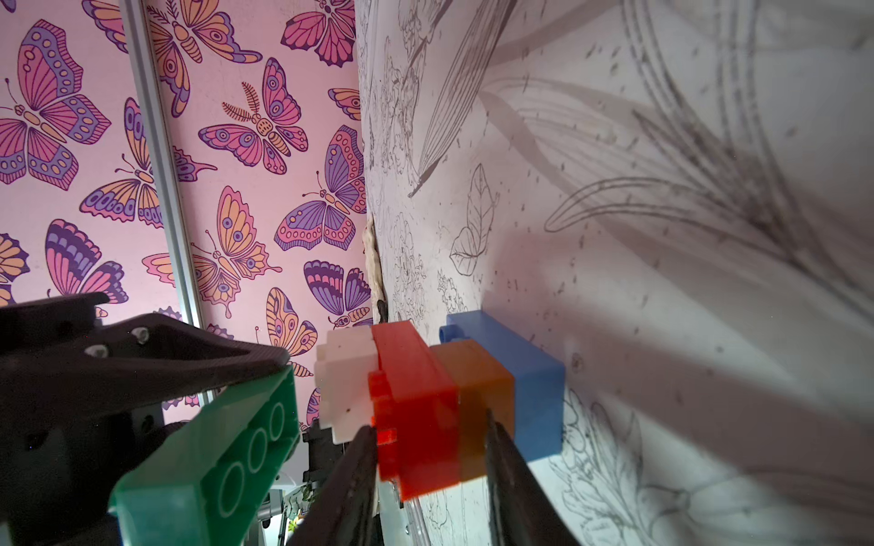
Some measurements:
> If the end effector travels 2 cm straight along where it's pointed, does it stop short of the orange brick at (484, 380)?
nope
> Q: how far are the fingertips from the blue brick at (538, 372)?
4.0 cm.
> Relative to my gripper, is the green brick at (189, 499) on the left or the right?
I'd say left.
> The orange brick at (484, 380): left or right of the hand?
For the orange brick at (484, 380), it's right.
